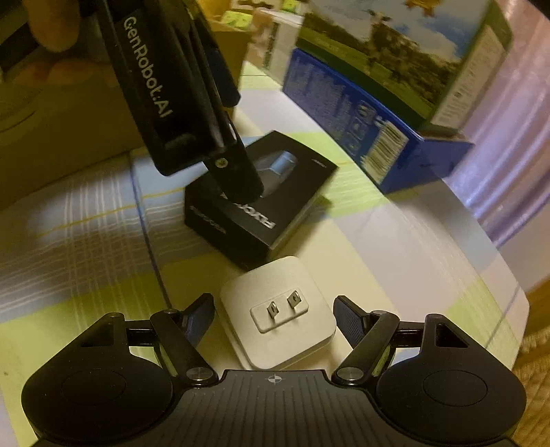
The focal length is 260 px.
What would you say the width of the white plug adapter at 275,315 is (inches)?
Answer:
~2.1 in.
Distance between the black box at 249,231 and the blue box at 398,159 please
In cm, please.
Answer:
~20.8 cm.
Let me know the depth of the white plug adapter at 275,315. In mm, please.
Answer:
~120 mm.
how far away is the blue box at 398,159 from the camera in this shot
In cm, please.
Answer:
~26.5 cm.
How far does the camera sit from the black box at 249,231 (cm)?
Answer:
~16.4 cm.
